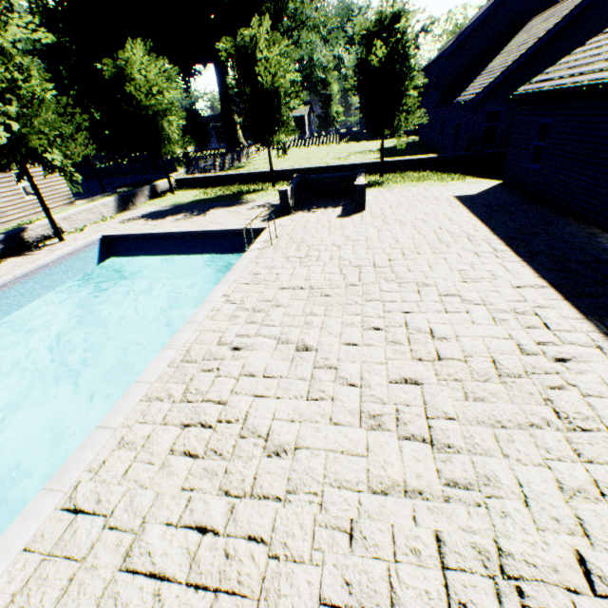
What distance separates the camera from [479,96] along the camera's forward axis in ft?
58.5

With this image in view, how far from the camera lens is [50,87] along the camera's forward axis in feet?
33.4

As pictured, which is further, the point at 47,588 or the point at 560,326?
the point at 560,326

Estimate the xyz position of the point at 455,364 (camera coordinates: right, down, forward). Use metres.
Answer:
(2.28, 0.91, 4.58)

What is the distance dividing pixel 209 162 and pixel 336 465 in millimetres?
29039

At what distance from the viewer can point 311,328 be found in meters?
5.74

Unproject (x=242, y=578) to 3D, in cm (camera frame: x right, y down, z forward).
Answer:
(-54, 239, 266)

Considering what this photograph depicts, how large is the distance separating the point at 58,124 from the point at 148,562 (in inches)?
584

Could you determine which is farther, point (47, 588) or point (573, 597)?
point (47, 588)

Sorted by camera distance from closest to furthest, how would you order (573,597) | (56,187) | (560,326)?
1. (573,597)
2. (560,326)
3. (56,187)

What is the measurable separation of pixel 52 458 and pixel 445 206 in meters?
13.8

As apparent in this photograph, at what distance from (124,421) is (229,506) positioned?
2.11 meters

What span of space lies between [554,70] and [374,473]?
15.4m

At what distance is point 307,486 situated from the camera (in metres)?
3.26

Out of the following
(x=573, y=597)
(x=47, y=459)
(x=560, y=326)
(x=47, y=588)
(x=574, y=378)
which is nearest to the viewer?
(x=573, y=597)

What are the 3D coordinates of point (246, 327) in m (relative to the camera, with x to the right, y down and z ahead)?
(-1.13, 0.46, 5.98)

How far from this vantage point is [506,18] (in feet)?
76.2

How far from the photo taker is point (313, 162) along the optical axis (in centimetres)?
2811

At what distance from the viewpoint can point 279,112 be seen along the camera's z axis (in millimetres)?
15664

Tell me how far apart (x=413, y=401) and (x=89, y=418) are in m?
7.13

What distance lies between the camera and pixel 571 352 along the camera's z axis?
179 inches

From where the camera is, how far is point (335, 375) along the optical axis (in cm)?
462

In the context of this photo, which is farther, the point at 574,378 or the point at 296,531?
the point at 574,378
